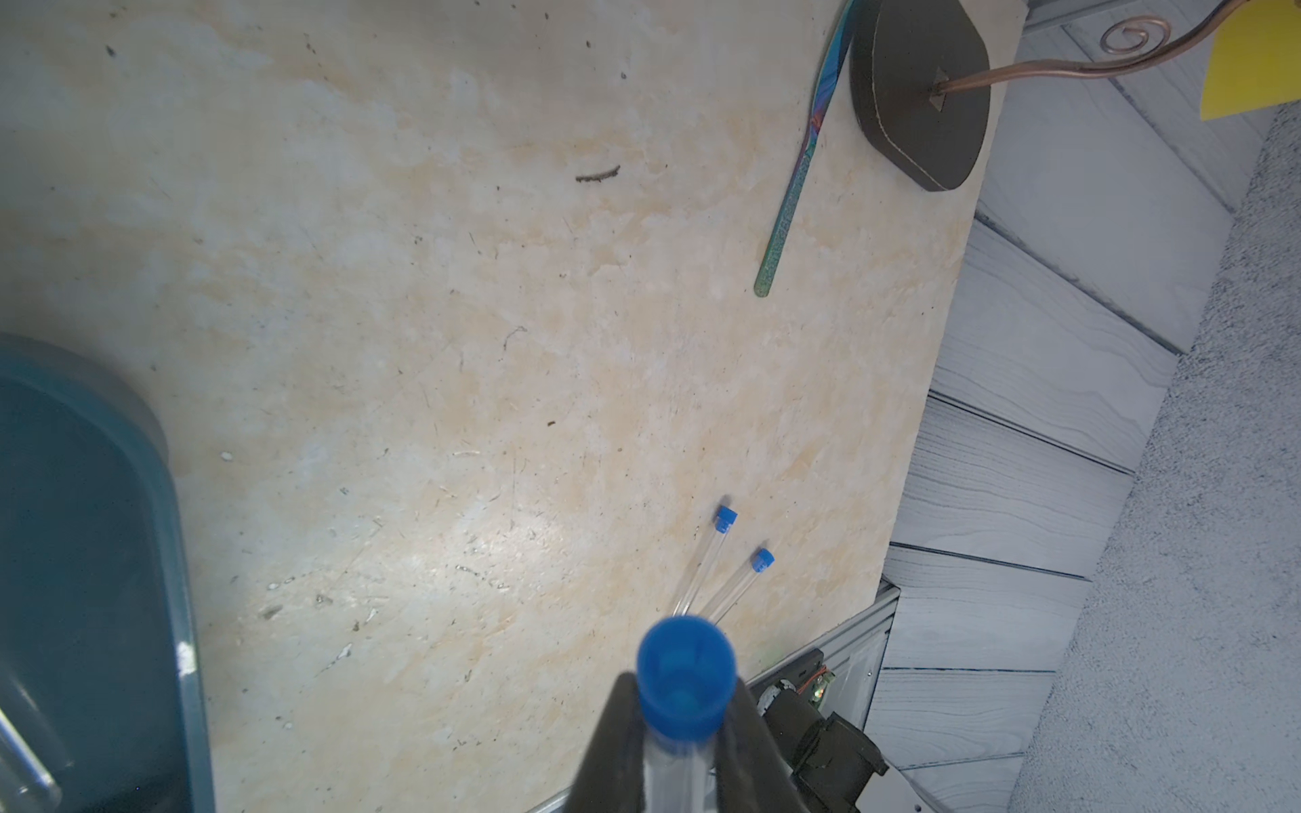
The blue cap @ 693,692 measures 16 millimetres across.
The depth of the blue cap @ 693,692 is 74 millimetres.
